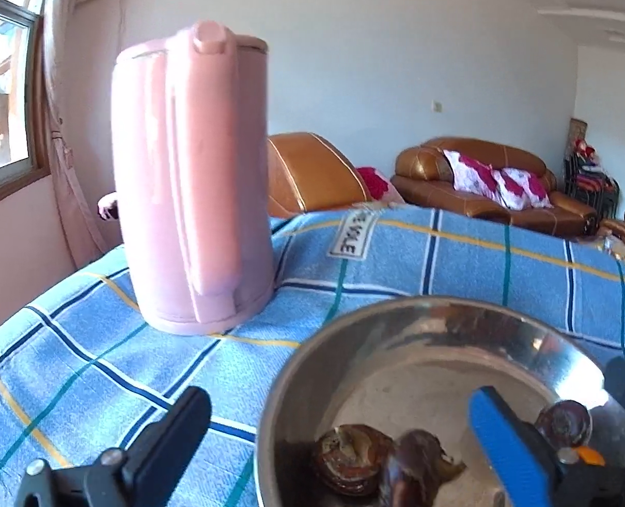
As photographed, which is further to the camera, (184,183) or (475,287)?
(475,287)

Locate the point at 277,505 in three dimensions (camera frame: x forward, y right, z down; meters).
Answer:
(0.090, -0.015, 0.093)

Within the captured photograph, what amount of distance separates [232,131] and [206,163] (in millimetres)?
20

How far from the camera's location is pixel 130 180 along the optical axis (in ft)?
0.634

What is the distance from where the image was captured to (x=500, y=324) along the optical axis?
0.204 metres

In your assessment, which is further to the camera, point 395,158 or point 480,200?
point 395,158

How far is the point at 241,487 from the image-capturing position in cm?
12.3

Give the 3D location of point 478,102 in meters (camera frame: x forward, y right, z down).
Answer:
(2.516, 1.536, -1.535)

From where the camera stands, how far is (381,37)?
207.2 centimetres

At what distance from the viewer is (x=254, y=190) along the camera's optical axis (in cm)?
23.7

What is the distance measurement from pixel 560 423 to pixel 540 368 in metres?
0.064

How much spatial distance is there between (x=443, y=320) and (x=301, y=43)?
237.3cm

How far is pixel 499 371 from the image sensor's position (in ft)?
0.630

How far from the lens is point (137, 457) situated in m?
0.061

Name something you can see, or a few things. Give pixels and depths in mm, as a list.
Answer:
- tall pink kettle (191, 180): 141 mm
- dark brown fruit (413, 474): 102 mm
- steel bowl (297, 376): 158 mm

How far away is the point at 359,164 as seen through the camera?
8.080 feet

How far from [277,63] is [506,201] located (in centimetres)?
196.6

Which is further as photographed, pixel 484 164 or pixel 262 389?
pixel 484 164
